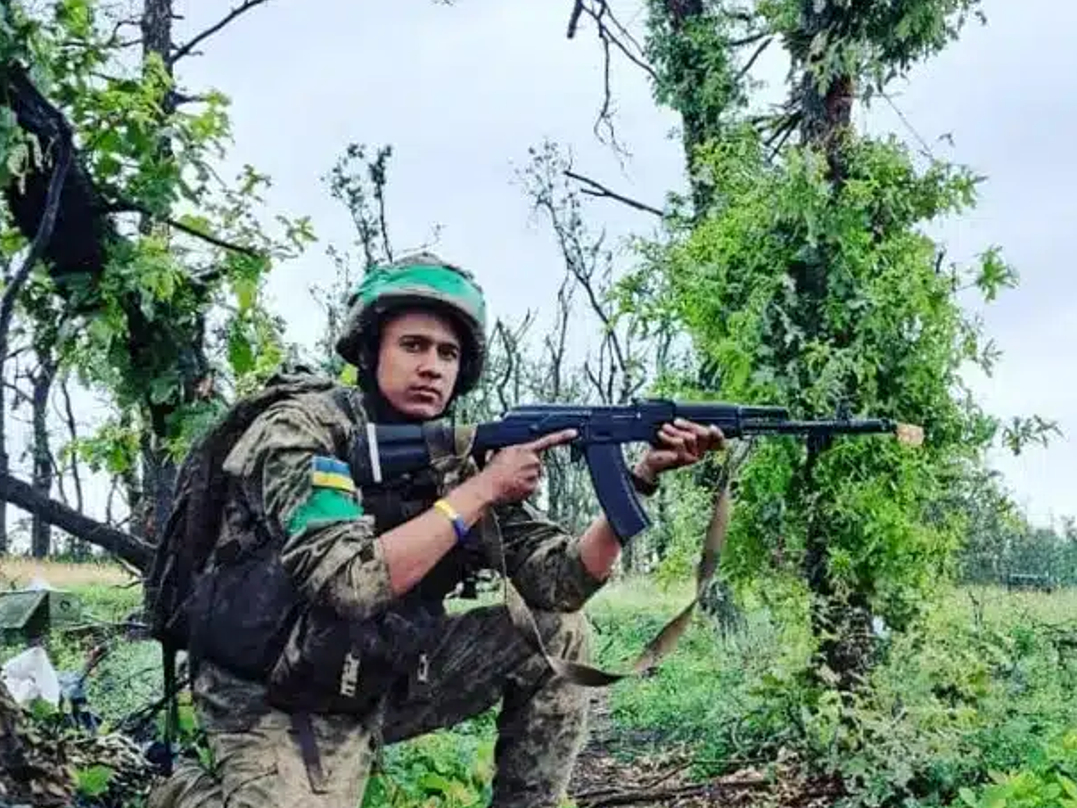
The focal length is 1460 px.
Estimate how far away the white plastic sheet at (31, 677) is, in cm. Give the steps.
Opposite edges: (28, 646), (28, 708)
Real size ≈ 23.1 cm
Size in pixels = 708 − 646 = 62 px
Distance = focal length × real size / size in pixels = 1460 × 23.1 / 62 = 544.0 cm
